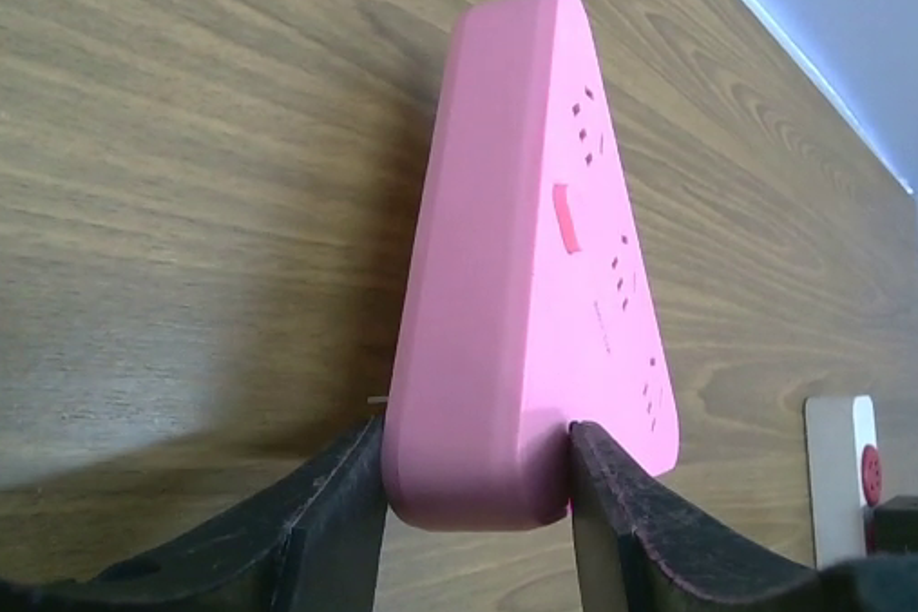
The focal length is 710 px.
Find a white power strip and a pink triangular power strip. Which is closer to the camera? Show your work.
White power strip: at (846, 473), depth ≈ 41.3 cm
Pink triangular power strip: at (531, 337), depth ≈ 13.2 cm
Compare the depths: 13.2 < 41.3
Answer: pink triangular power strip
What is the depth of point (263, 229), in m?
0.16
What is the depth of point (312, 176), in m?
0.17
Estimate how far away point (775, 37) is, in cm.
45.7
